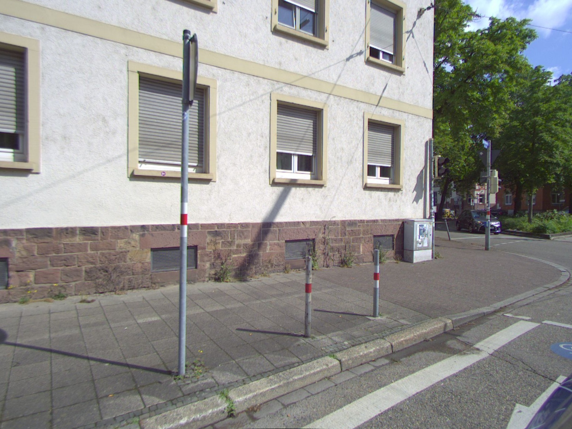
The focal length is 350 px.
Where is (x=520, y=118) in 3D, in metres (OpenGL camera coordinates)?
(16.54, 6.52, -25.00)

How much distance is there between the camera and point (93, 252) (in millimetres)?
5433

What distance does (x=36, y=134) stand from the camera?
5031 millimetres

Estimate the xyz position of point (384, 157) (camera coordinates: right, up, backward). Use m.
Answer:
(2.60, 1.45, -9.32)

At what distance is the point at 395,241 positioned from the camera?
360 inches

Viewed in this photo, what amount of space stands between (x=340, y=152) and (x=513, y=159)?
27.1 metres

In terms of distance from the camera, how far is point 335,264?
8.24m

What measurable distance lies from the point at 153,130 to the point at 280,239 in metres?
3.13

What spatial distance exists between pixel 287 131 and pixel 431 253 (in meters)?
5.17

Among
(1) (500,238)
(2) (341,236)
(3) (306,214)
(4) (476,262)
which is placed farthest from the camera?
(1) (500,238)

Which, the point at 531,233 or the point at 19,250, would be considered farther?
the point at 531,233

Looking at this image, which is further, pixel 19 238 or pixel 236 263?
pixel 236 263

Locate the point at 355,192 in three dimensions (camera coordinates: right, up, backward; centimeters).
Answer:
(168, 50, -857)

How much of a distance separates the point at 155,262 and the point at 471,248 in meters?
11.8

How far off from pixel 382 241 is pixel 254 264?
378 centimetres

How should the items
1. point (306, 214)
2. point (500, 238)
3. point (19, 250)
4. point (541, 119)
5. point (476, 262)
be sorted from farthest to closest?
point (541, 119) → point (500, 238) → point (476, 262) → point (306, 214) → point (19, 250)

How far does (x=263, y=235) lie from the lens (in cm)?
709

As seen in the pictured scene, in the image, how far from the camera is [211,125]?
6484 millimetres

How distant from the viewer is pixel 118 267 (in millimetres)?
5567

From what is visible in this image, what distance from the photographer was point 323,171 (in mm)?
8024

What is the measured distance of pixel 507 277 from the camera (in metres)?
7.97

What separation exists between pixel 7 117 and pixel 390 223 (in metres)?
8.04

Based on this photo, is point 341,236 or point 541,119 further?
point 541,119
